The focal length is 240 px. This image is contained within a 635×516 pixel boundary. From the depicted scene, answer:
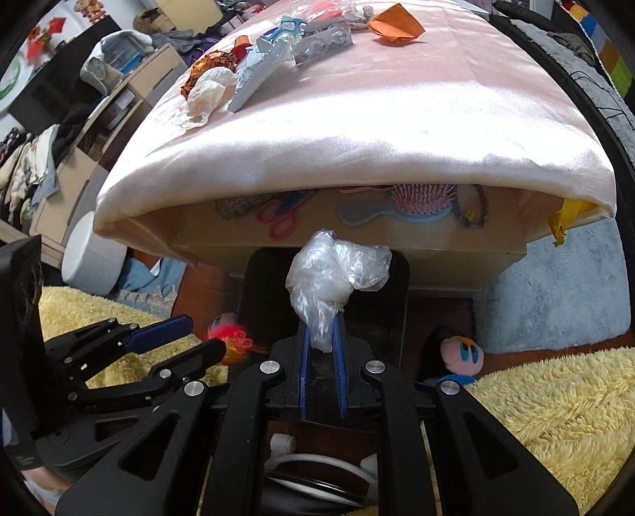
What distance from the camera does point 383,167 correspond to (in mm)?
113

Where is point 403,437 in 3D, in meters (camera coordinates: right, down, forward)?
(0.022, 0.045, 0.047)

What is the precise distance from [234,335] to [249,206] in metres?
0.183

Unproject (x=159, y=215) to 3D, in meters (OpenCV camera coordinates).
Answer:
(-0.255, -0.074, 0.333)

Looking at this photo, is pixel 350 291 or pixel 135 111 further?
pixel 135 111

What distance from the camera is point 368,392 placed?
0.070 metres

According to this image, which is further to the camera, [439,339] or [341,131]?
[439,339]

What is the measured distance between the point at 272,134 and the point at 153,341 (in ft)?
0.535

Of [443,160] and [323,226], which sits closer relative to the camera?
[443,160]

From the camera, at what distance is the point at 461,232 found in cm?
22.9

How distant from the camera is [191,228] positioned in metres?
0.354

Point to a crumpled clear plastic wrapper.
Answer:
(333, 273)

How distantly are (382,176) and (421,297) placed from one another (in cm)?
37.4

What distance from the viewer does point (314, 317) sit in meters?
0.111

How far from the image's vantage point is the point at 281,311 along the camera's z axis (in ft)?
0.877

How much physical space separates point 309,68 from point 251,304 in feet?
0.837

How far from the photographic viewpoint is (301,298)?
0.115 metres

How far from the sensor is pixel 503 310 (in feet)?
1.201
